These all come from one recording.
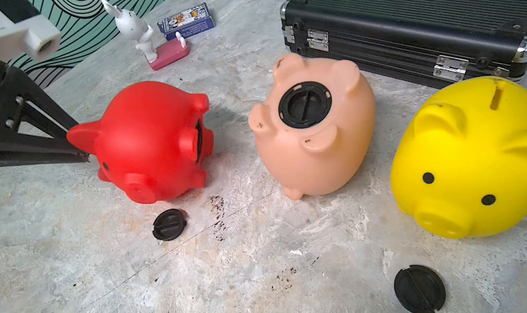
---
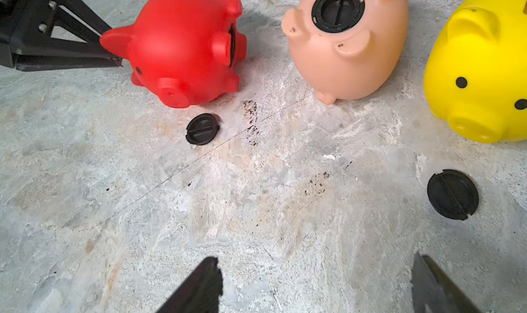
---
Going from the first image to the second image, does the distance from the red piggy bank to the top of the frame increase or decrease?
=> Decrease.
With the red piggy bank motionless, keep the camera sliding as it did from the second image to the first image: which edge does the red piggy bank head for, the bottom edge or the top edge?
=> The bottom edge.
